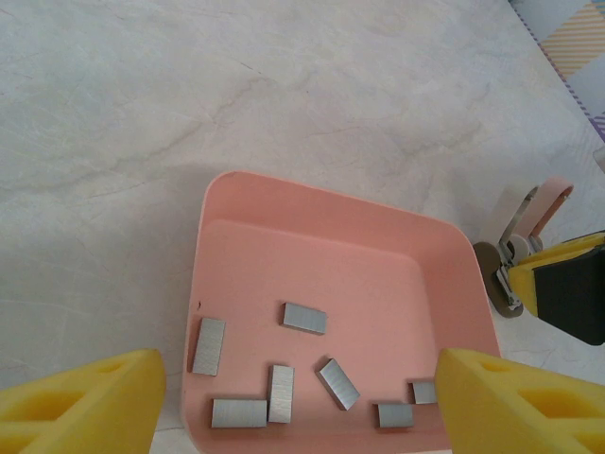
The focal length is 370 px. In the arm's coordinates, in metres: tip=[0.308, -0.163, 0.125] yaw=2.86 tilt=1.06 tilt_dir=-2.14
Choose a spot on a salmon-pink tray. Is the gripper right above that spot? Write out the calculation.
Salmon-pink tray: pixel (312, 203)
Spot straight below the gripper: (200, 405)
Gap right in the image ≈ 0.044 m
Gap up in the image ≈ 0.106 m
Image right, in the arm's axes = (cos(yaw), sin(yaw)) = (cos(2.86), sin(2.86)) = (-0.961, 0.278)
Image up, in the arm's axes = (-sin(yaw), cos(yaw)) = (-0.278, -0.961)
Move = gap right × image right + gap up × image up = 0.044 × (-0.961, 0.278) + 0.106 × (-0.278, -0.961) = (-0.072, -0.090) m
Goal = tip + move = (0.308, -0.163) + (-0.072, -0.090) = (0.236, -0.253) m
Length of the move = √((-0.072)² + (-0.090)²) = 0.115 m
Lined up (within 0.02 m)? 0.115 ≥ 0.02, so no
